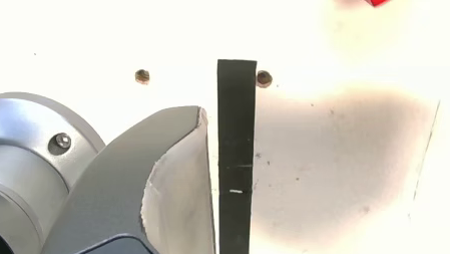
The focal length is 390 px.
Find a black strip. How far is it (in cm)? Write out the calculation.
Location: (236, 73)
Endpoints: (218, 162), (252, 162)
Apparent span = 252 − 218 = 34 px
Real span ≈ 1.9 cm
Distance = focal length × real span ÷ apparent span = 390 × 1.9 ÷ 34 = 21.8 cm
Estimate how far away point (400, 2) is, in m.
0.18
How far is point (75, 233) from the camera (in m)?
0.08
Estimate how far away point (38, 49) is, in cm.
21.4
